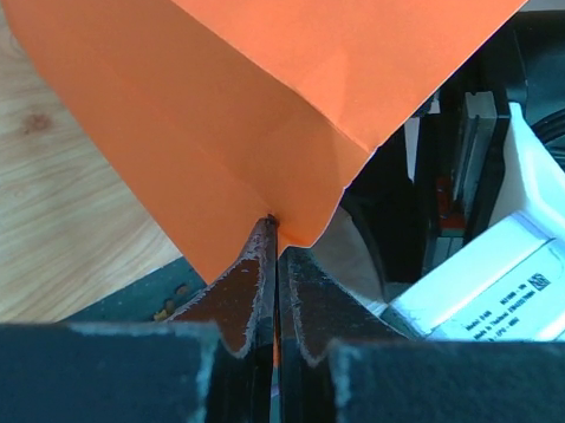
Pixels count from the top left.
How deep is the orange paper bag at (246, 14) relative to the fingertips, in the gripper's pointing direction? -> Approximately 0.024 m.
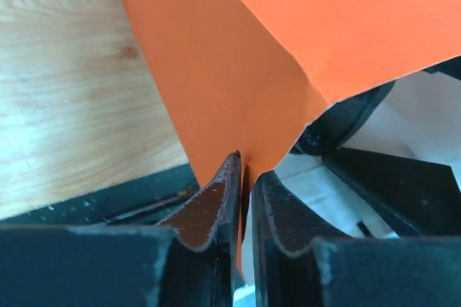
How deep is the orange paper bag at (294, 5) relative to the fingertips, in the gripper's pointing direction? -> Approximately 0.027 m.
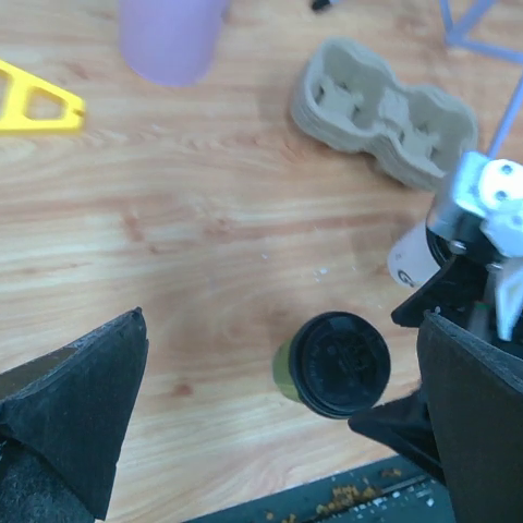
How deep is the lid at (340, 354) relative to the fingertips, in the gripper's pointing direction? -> Approximately 0.108 m.
